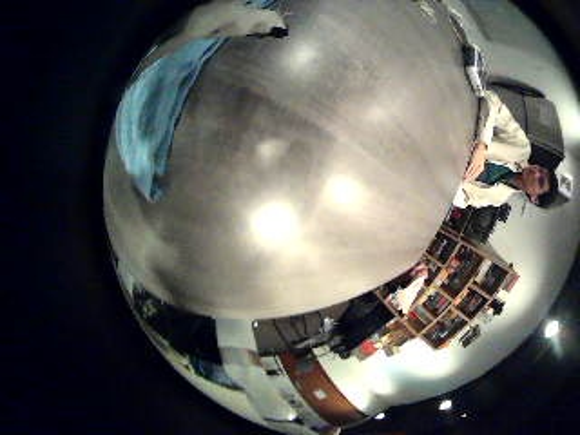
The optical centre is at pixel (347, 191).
<question>What's the camera depth reading for the spot at (238, 154)?</question>
<answer>9 cm</answer>
<question>Please tell me the depth of the spot at (310, 189) as seen from the camera.</question>
<answer>13 cm</answer>
<question>Find the depth of the spot at (403, 107).</question>
<answer>16 cm</answer>
<question>Give me the range from the camera to the spot at (390, 174).</question>
<answer>19 cm</answer>
